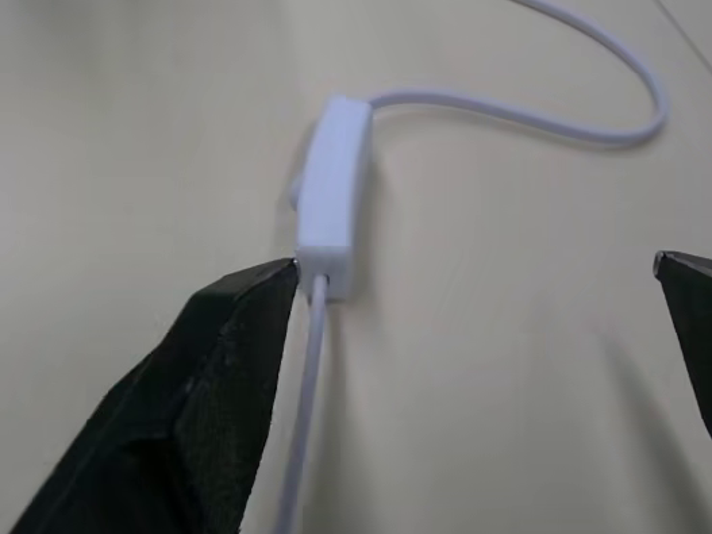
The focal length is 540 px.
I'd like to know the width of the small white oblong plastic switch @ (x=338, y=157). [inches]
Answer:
0.7 inches
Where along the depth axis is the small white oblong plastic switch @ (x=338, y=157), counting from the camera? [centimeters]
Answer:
15.6 centimeters
